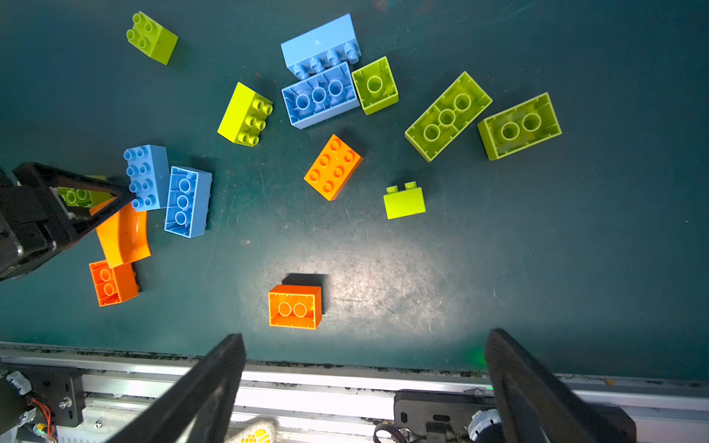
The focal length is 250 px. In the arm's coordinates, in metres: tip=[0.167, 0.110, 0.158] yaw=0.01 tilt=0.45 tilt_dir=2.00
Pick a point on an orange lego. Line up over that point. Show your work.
Orange lego: pixel (296, 307)
Spot straight below the gripper: (382, 251)
Gap right in the image: about -0.080 m
Gap up in the image: about -0.049 m
Image right, in the arm's axes = (cos(yaw), sin(yaw)) = (cos(0.01), sin(0.01)) = (1.000, 0.010)
Image up, in the arm's axes = (-sin(yaw), cos(yaw)) = (-0.010, 1.000)
Move = gap right * image right + gap up * image up = -0.080 * (1.000, 0.010) + (-0.049) * (-0.010, 1.000) = (-0.080, -0.050) m
Goal = tip + move = (0.167, 0.110) + (-0.080, -0.050) = (0.087, 0.060) m
Length of the move = sqrt((-0.080)^2 + (-0.050)^2) = 0.094 m
Lined up already (within 0.02 m)? 0.094 >= 0.02, so no
